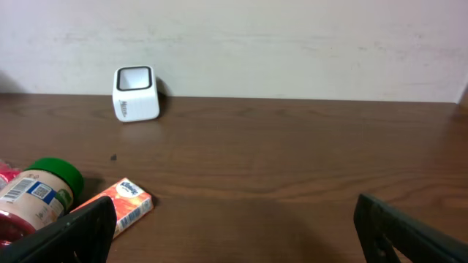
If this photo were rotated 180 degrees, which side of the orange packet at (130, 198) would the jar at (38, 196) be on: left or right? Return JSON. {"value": "right"}
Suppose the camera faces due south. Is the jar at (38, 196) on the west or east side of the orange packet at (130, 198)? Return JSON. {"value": "east"}
